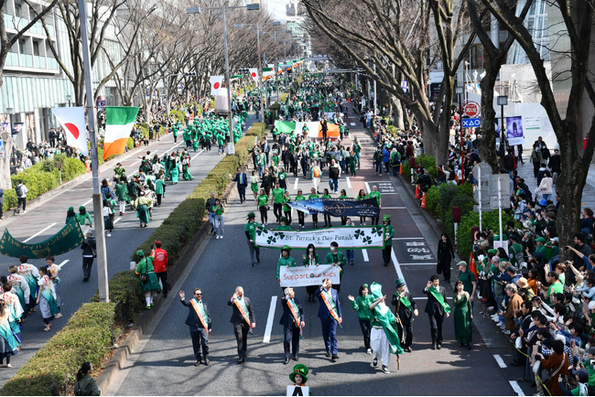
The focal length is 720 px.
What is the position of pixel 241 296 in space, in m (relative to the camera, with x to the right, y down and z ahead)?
(-0.98, 1.71, 12.55)

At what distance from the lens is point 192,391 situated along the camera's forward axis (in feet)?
37.7

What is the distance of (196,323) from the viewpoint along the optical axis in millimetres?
12539

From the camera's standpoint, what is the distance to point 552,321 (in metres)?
10.7

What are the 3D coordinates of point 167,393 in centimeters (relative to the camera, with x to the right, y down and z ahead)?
(-205, 309, 1144)

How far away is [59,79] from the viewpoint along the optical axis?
62.5 m

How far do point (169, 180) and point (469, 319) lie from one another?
2462 cm

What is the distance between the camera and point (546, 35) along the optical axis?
43750 mm

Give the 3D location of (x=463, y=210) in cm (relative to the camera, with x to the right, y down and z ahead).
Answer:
(476, 35, 2073)

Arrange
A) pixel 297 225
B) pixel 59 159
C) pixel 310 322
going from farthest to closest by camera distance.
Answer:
1. pixel 59 159
2. pixel 297 225
3. pixel 310 322

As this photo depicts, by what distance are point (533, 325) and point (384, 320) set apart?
240cm

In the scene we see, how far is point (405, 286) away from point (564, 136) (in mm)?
5105

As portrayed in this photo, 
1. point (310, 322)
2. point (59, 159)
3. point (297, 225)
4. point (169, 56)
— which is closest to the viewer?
point (310, 322)

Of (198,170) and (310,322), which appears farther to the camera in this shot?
(198,170)

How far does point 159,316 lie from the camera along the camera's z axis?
15.6 m

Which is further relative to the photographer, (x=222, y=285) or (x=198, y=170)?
(x=198, y=170)

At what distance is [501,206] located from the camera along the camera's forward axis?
16.0 m

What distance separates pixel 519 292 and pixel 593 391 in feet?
11.1

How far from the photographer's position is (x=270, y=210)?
2756cm

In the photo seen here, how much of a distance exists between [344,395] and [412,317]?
9.53 ft

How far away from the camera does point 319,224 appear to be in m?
24.0

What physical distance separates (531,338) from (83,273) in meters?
12.3

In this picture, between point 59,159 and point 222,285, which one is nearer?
point 222,285
